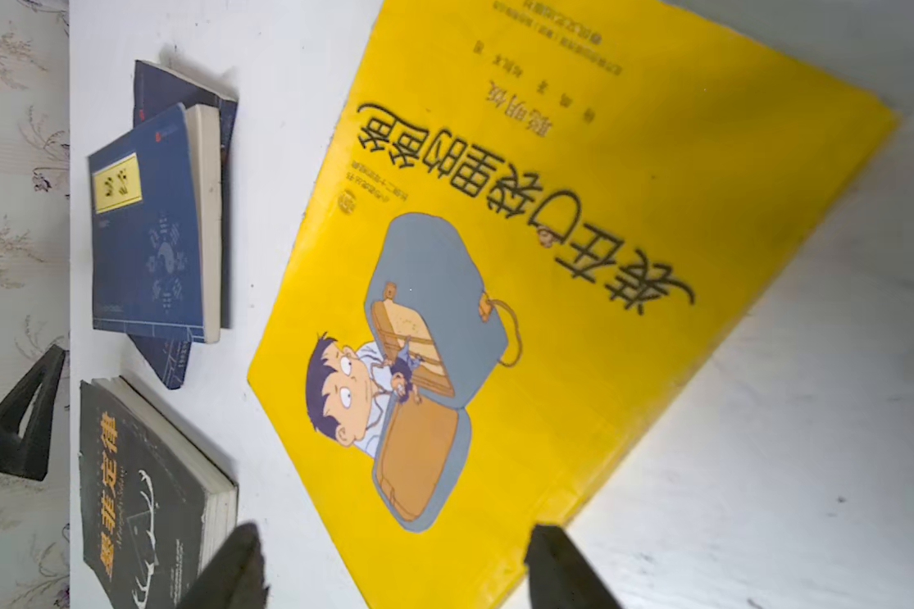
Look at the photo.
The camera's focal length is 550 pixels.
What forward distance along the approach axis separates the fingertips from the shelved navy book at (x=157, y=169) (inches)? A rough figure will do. It's 11 in.
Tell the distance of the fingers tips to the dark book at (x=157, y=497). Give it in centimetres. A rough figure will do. Approximately 32 cm.
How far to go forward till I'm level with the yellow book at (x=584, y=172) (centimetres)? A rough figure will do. Something like 8 cm.
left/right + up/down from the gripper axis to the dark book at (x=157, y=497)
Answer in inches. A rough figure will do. Shift 6 in left and 8 in down.
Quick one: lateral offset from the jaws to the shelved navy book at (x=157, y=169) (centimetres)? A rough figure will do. 14 cm left, approximately.
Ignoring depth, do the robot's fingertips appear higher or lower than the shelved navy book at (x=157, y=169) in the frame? In the frame, the robot's fingertips appear lower than the shelved navy book at (x=157, y=169).
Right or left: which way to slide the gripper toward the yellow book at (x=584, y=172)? I'd say right.
